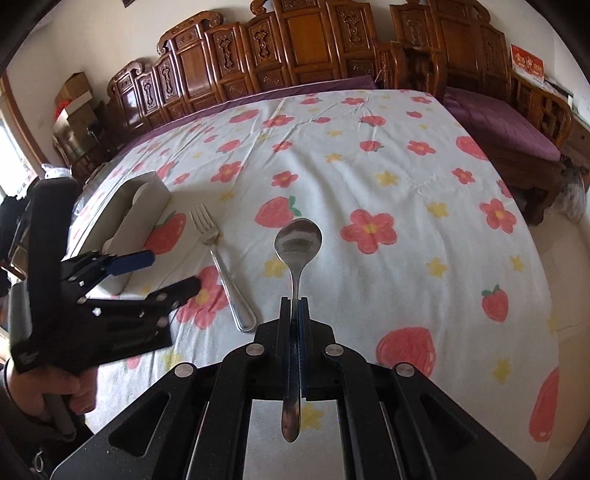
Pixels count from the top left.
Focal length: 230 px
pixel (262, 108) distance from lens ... 20 inches
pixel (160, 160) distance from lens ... 19 inches
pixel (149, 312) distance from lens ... 5 inches
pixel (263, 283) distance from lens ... 8 inches
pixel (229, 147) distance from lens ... 16 inches
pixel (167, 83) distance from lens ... 41 inches
